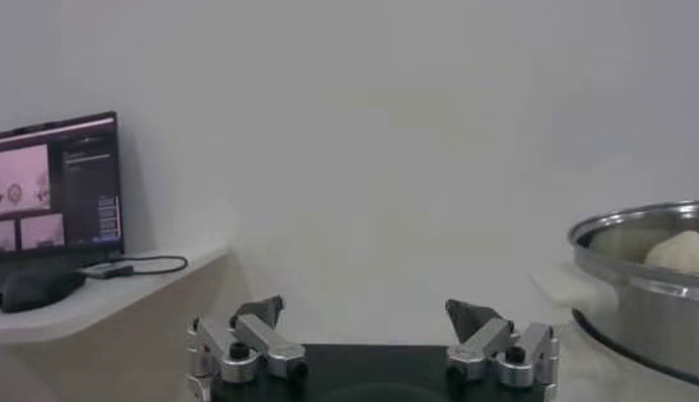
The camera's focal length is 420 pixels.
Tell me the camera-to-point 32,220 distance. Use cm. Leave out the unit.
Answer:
77.1
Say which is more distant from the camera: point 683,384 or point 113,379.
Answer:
point 113,379
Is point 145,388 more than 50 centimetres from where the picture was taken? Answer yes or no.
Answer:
yes
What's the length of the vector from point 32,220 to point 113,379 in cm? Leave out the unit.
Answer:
34.4
